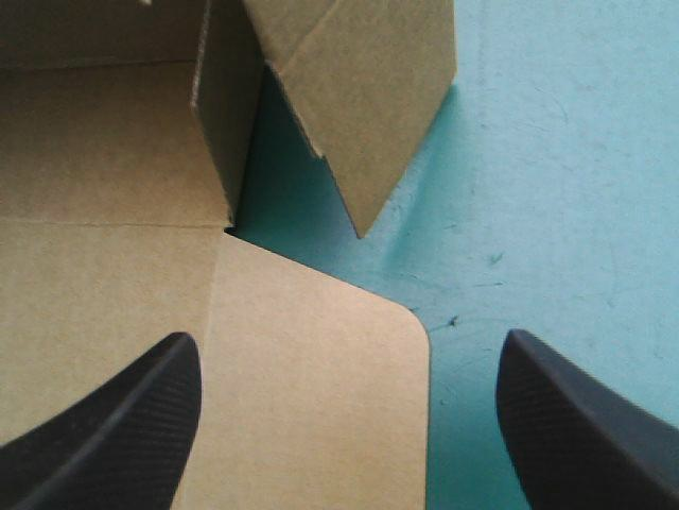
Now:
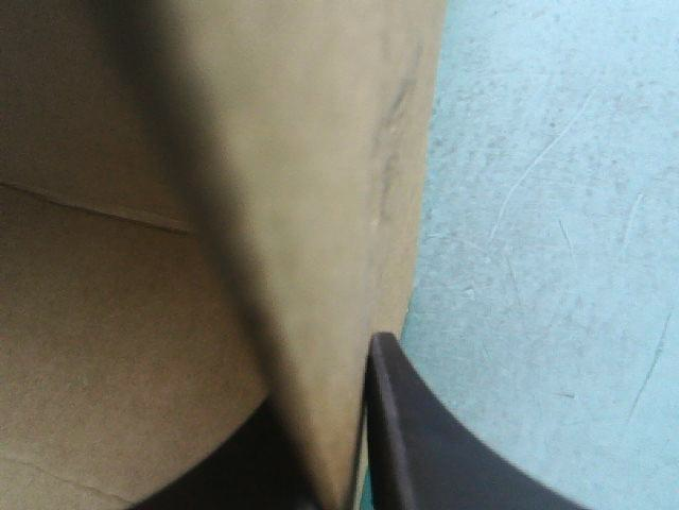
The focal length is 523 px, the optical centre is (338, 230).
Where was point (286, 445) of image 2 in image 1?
on the gripper
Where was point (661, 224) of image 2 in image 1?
out of view
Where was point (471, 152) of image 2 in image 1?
out of view
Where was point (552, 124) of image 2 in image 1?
out of view
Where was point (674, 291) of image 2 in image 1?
out of view
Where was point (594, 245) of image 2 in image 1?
out of view
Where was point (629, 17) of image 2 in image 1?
out of view
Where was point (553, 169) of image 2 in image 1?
out of view
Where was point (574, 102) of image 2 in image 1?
out of view
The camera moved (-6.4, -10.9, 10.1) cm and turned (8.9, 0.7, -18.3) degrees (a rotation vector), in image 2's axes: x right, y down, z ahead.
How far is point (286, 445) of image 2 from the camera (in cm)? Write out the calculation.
Same point in image 1: it moves with the camera, so can't triangulate
Depth by eye ≈ 7.5 cm
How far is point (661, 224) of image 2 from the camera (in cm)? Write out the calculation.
Same point in image 1: out of view, so can't triangulate
Depth by eye ≈ 21.5 cm
